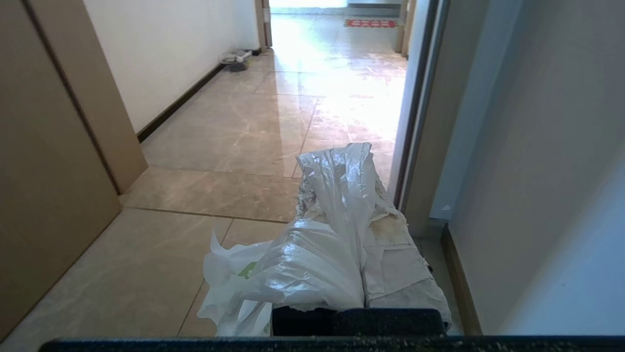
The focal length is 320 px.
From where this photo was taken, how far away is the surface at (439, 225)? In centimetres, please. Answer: 97.8 cm
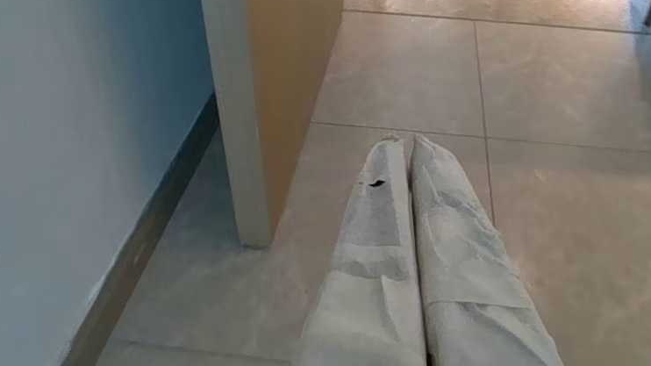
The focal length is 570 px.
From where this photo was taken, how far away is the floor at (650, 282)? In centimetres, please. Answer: 96.0 cm
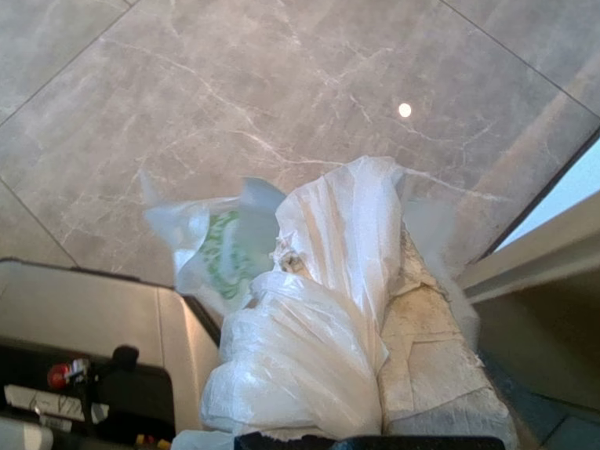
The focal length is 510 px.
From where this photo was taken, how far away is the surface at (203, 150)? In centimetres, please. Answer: 93.1 cm
